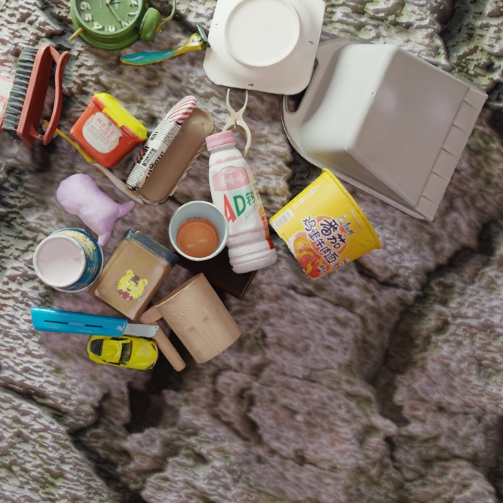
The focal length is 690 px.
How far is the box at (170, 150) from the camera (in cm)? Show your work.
Edge pixels: (195, 98), (132, 192)
Physical span across the view: about 16.2 cm
Span in the image = sqrt((195 - 132)^2 + (192 - 98)^2) = 113 px
Distance = focal length * physical span / span in the image = 690 * 16.2 / 113 = 98.9 cm
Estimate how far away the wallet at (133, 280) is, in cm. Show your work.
Edge pixels: (155, 241), (112, 307)
Physical span across the view: about 11.4 cm
Span in the image = sqrt((155 - 112)^2 + (307 - 241)^2) = 79 px
Distance = focal length * physical span / span in the image = 690 * 11.4 / 79 = 99.6 cm
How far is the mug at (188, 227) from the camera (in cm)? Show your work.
Edge pixels: (197, 200), (197, 261)
Physical span across the view: about 8.4 cm
Span in the image = 261 - 200 = 61 px
Distance = focal length * physical span / span in the image = 690 * 8.4 / 61 = 95.0 cm
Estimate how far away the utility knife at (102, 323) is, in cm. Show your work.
Edge pixels: (31, 318), (155, 333)
Physical span across the view: about 18.1 cm
Span in the image = sqrt((155 - 31)^2 + (333 - 318)^2) = 125 px
Distance = focal length * physical span / span in the image = 690 * 18.1 / 125 = 99.9 cm
